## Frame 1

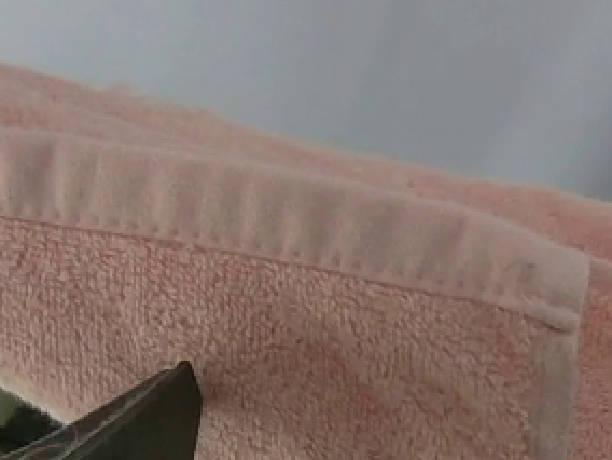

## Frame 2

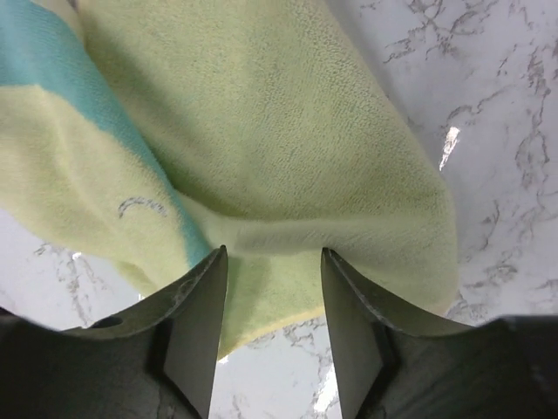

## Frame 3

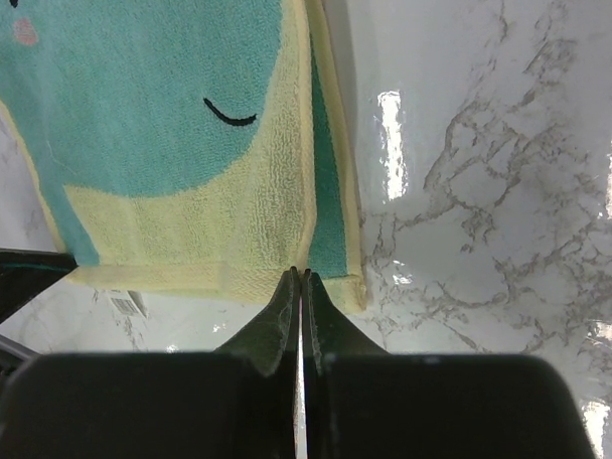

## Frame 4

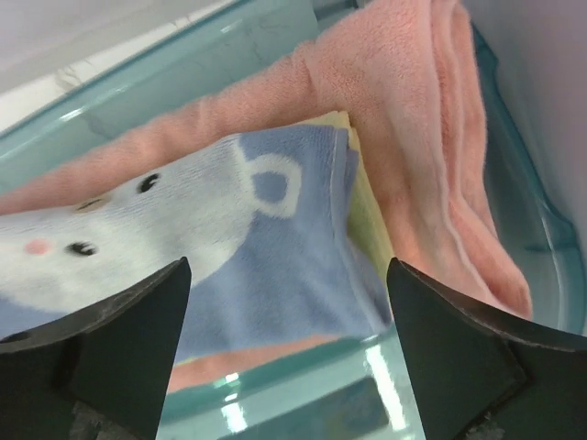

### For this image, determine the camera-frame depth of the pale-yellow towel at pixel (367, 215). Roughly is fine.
Approximately 201mm.

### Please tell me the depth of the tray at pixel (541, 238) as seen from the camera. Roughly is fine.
Maybe 175mm.

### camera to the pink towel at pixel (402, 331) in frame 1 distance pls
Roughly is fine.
Maybe 146mm.

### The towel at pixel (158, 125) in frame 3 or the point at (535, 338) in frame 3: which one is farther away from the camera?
The towel at pixel (158, 125) in frame 3 is further away.

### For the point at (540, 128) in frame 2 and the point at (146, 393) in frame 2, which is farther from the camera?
My answer is the point at (540, 128) in frame 2.

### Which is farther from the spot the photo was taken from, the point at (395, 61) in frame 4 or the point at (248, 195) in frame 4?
It would be the point at (248, 195) in frame 4.

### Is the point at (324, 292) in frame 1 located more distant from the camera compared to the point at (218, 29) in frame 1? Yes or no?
No

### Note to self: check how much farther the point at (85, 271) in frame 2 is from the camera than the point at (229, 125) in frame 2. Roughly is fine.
The point at (85, 271) in frame 2 is 96mm farther back.

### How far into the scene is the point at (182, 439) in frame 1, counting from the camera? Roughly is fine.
141mm from the camera.

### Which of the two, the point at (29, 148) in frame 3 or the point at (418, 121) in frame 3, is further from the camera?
The point at (29, 148) in frame 3 is deeper.

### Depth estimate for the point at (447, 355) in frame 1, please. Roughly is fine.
Somewhere near 145mm.

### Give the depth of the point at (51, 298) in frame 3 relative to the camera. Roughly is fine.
Roughly 351mm from the viewpoint.

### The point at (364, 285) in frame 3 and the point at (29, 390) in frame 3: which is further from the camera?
The point at (364, 285) in frame 3 is the farther one.

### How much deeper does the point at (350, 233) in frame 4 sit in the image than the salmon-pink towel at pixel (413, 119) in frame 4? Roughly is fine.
It's 42mm deeper.

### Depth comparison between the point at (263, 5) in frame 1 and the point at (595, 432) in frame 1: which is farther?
The point at (263, 5) in frame 1 sits farther back.

